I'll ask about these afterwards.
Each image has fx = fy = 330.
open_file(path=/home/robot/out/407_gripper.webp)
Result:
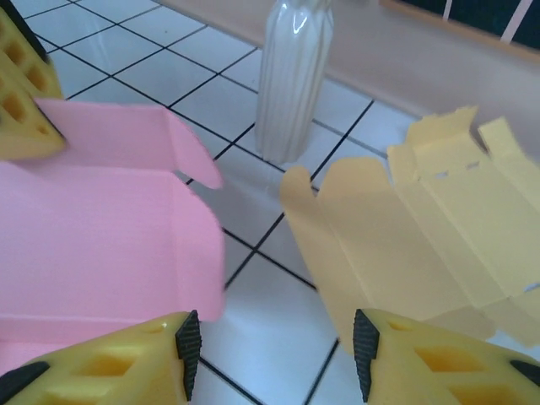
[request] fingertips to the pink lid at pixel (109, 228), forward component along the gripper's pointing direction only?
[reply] Approx. 0.098 m
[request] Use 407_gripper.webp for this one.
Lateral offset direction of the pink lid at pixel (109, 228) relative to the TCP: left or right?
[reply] Left
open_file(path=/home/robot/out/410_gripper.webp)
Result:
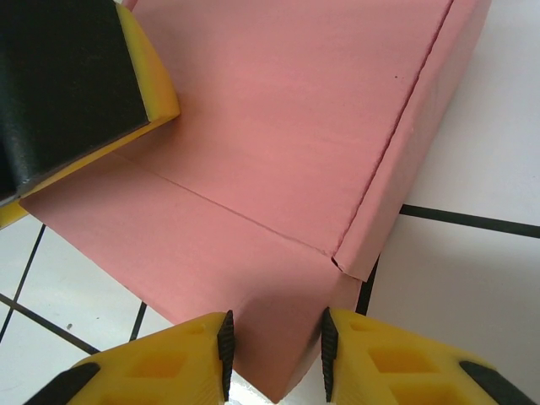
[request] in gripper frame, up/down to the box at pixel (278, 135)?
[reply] 0.045 m up
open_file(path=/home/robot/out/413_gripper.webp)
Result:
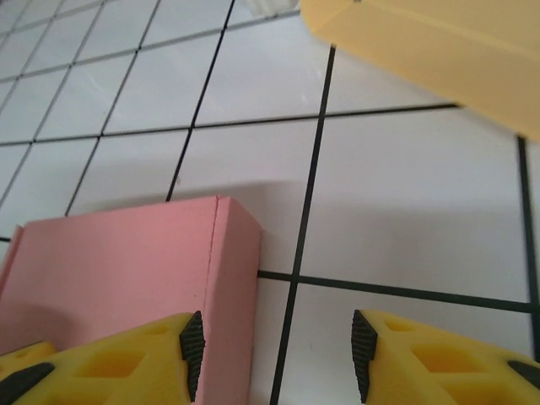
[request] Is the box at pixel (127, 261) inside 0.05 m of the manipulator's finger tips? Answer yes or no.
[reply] No
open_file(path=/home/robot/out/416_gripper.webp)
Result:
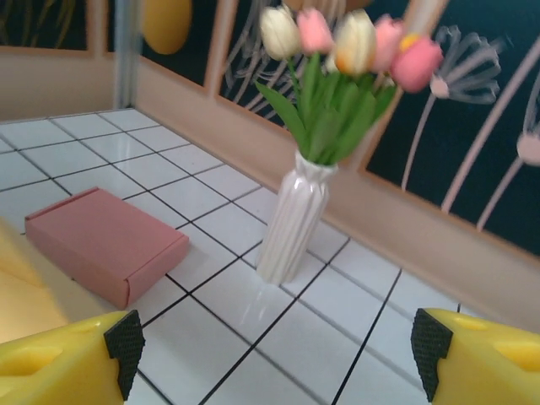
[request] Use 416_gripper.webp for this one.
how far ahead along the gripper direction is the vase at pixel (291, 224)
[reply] Approx. 0.278 m
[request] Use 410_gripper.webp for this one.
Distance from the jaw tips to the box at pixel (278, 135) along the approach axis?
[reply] Approx. 0.038 m
